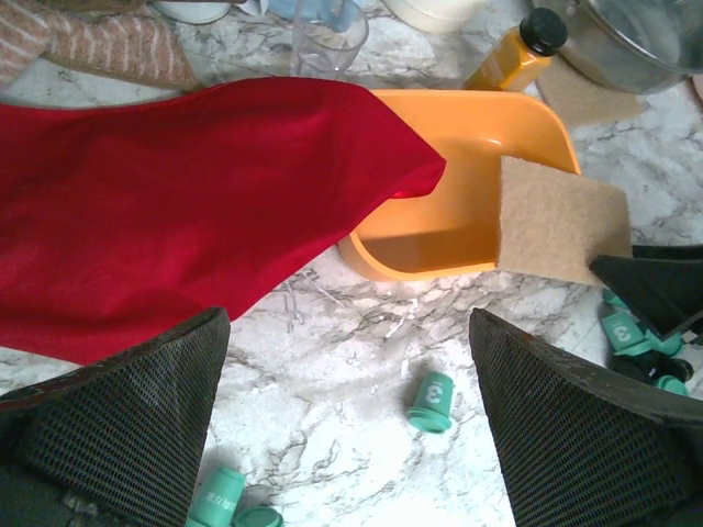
What margin of depth does point (671, 232) have over the cloth at pixel (165, 210)? No need to be exact. Don't use digits.
Two hundred six millimetres.
camera to the capsule at pixel (432, 401) distance pls
No need to be exact. Don't use digits.
Three hundred forty-five millimetres.
Check: point (41, 293) nearer than 400 millimetres to camera?
Yep.
i need the depth for point (211, 175)
No need to be exact. Don't use digits.
Three hundred twenty-three millimetres.
How far away does point (661, 86) sit from the point where this was shot? No need to be exact. Don't use digits.
Four hundred ninety-nine millimetres.
